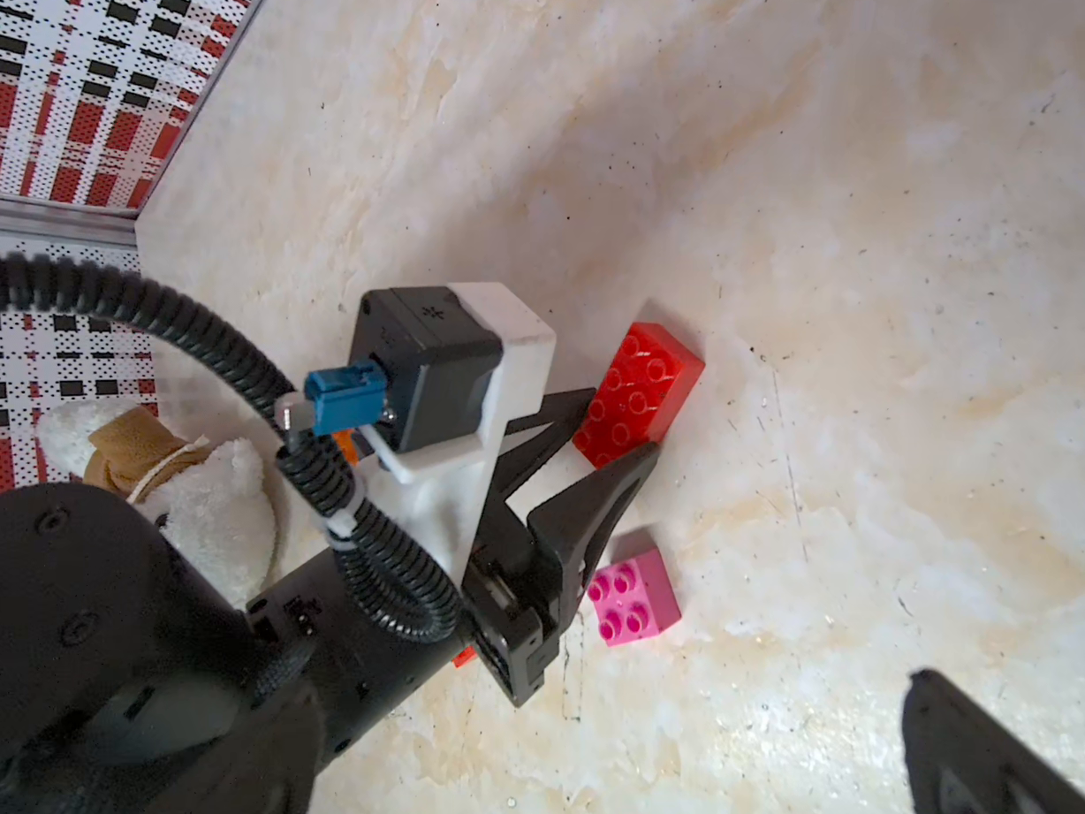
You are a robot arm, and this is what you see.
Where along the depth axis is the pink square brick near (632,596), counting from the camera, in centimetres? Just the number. 26.4
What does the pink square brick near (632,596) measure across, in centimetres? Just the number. 3.7
